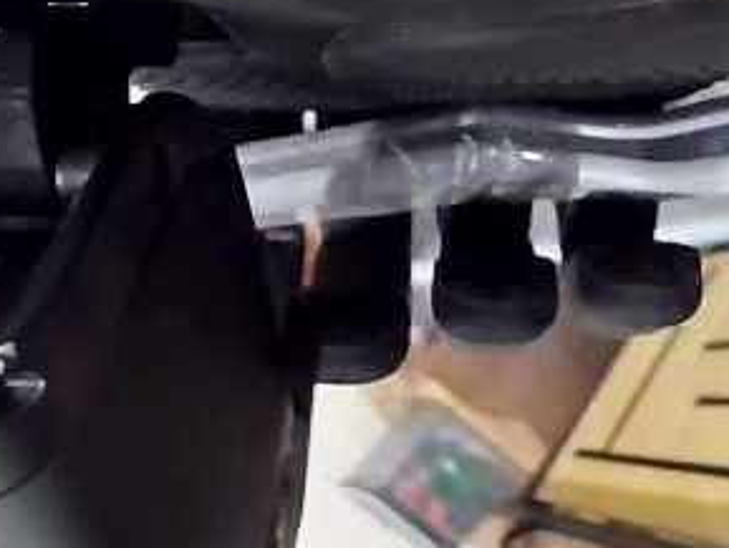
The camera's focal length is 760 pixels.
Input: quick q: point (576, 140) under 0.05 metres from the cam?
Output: no
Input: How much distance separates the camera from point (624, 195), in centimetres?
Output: The camera is 11 centimetres from point (624, 195).
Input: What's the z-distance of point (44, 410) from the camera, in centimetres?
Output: Somewhere near 5 centimetres.
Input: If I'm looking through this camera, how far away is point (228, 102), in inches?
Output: About 4 inches from the camera.
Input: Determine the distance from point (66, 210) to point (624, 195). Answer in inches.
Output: Around 3 inches.
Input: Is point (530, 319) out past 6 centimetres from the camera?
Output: yes
